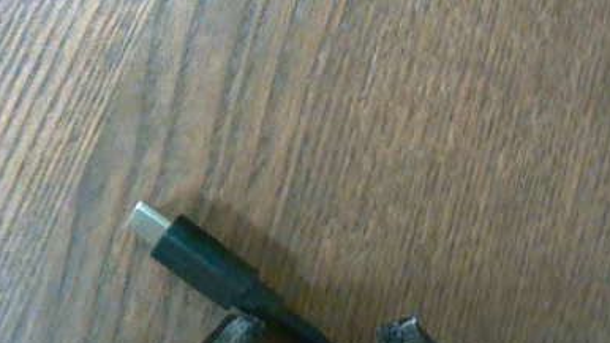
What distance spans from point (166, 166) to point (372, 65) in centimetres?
4.9

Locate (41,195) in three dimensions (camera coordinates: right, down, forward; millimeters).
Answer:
(-50, 4, 99)

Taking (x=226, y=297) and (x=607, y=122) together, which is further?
(x=607, y=122)

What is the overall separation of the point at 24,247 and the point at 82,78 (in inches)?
1.34

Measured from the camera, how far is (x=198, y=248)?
0.322 ft

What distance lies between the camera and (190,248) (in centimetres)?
9.8

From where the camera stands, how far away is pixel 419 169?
11.1cm

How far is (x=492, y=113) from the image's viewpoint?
0.115 metres

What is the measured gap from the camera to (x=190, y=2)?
107 millimetres

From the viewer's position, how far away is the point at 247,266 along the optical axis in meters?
0.101

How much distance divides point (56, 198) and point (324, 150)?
2.10 inches

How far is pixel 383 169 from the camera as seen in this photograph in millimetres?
110

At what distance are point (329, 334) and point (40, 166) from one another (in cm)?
6.5

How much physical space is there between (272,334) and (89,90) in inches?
2.36

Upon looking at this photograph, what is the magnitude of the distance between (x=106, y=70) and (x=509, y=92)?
0.088 metres

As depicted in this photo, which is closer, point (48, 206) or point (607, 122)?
point (48, 206)

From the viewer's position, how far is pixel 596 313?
0.375ft

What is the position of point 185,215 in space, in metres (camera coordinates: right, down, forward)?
(-0.023, 0.009, 0.103)

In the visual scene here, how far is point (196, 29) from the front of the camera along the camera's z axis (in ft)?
0.349

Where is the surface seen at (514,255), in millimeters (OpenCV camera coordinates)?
(46, 18, 112)

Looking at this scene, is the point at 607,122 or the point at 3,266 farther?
the point at 607,122
